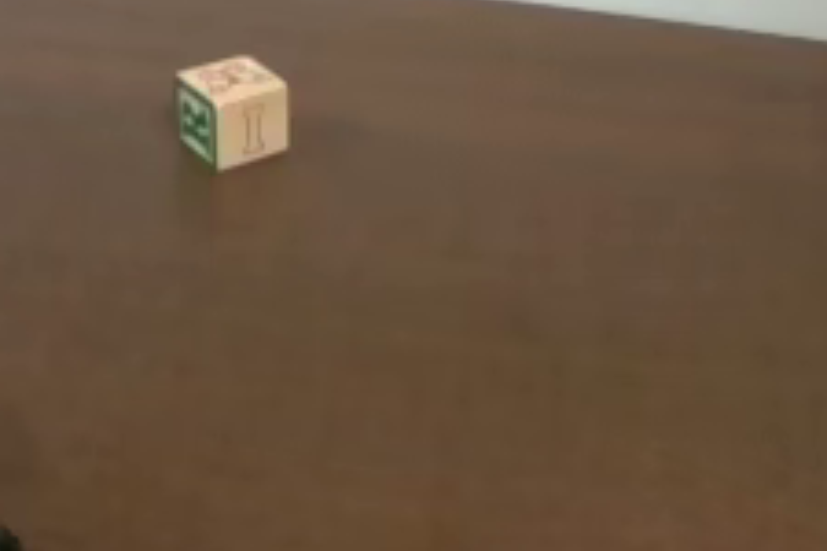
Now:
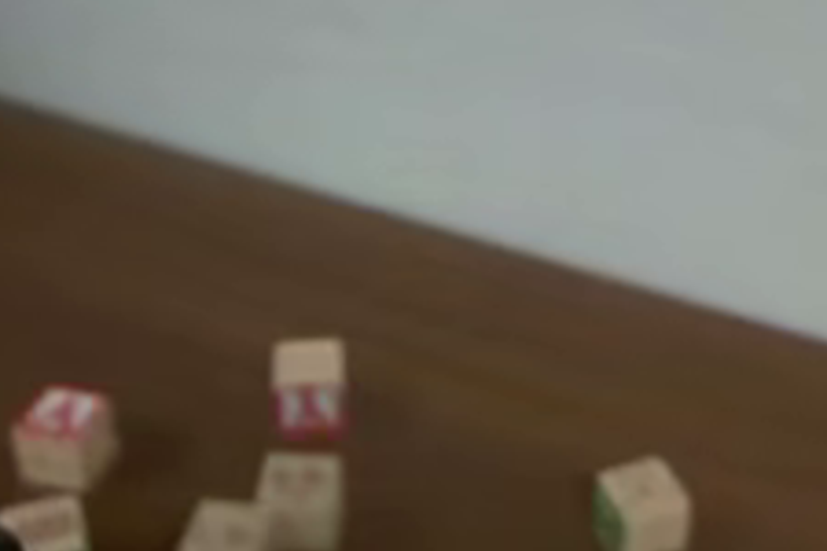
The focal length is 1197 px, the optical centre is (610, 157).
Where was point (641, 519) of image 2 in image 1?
[232, 103]
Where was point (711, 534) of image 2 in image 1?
[318, 131]
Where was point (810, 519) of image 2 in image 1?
[424, 114]
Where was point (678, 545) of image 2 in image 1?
[282, 139]
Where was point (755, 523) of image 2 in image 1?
[365, 121]
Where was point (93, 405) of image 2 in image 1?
out of view
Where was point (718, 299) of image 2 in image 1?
out of view
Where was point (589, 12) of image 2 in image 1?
out of view
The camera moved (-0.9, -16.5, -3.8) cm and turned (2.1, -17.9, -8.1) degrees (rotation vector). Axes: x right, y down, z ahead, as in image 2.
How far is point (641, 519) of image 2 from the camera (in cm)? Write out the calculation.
Match in image 1: (232, 103)
Lens distortion: small
Corrected for the turn = (232, 103) rotated by (-2.1, 17.9, 8.1) degrees = (625, 124)
Disparity in y = 124 − 519 = -395 px
Pixels from centre = 124 − 157 = -33 px
Depth = (focal length × move down − pixels from centre × move ahead) ÷ disparity = (1197 × (-16.5) − (-33) × (-3.8)) ÷ (-395) = (-19750.5 − 125.4) ÷ (-395) = -19875.9 ÷ (-395) = 50.3 cm
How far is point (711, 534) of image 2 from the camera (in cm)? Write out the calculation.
Match in image 1: (318, 131)
Lens distortion: small
Corrected for the turn = (318, 131) rotated by (-2.1, 17.9, 8.1) degrees = (700, 162)
Disparity in y = 162 − 534 = -372 px
Pixels from centre = 162 − 157 = 5 px
Depth = (focal length × move down − pixels from centre × move ahead) ÷ disparity = (1197 × (-16.5) − 5 × (-3.8)) ÷ (-372) = (-19750.5 − (-19)) ÷ (-372) = -19731.5 ÷ (-372) = 53.0 cm
